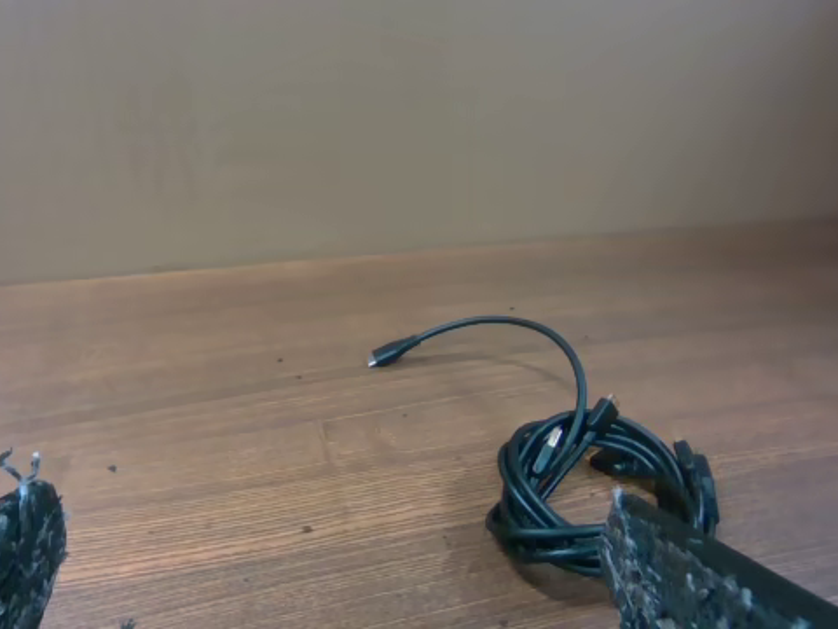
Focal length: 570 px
Q: Tell me the sideways offset of the small plug at x=384, y=355 relative to the end effector.
A: 3.4cm to the right
Q: Going 60cm along the direction the fingers point: short of the small plug at x=384, y=355 still?
A: no
